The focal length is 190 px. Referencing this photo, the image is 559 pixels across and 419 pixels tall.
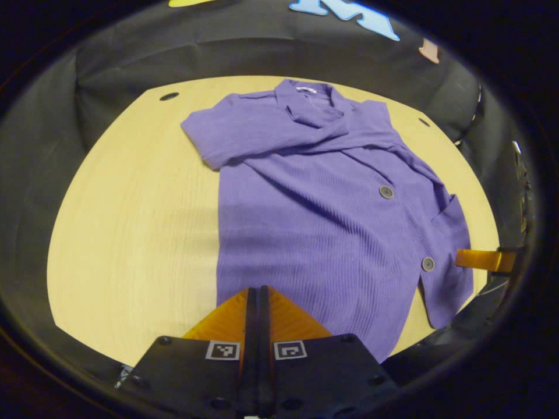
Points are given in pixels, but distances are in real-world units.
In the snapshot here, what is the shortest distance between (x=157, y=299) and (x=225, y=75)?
72.8cm

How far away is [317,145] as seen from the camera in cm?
25.8

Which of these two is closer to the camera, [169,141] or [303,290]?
[303,290]

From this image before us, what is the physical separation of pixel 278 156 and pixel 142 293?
247 mm

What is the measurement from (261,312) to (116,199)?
0.830ft

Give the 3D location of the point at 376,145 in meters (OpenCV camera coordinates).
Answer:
(0.178, -0.130, 0.286)

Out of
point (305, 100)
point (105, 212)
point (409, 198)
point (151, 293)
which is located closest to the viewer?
point (151, 293)

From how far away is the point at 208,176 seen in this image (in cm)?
22.5

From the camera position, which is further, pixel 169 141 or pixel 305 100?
pixel 305 100

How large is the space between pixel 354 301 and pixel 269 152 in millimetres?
224

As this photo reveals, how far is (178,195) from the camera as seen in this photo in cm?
20.5

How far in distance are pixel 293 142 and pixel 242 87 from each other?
1.178ft

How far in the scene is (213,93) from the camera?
0.382 meters

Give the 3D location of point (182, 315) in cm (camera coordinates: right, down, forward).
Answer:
(-9.1, 11.8, 13.4)

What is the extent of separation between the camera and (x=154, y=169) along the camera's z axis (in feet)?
0.734

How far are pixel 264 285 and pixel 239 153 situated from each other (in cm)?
17.7

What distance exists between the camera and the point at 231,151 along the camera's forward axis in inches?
8.81

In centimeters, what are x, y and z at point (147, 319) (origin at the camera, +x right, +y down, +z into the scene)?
(-13.2, 13.1, 12.2)

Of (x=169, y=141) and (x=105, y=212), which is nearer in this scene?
(x=105, y=212)

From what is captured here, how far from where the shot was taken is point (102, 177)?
20.5 cm

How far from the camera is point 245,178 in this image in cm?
22.0

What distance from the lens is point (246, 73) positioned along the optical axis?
1.565 feet

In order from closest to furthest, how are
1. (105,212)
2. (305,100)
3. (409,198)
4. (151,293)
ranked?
(151,293), (105,212), (409,198), (305,100)
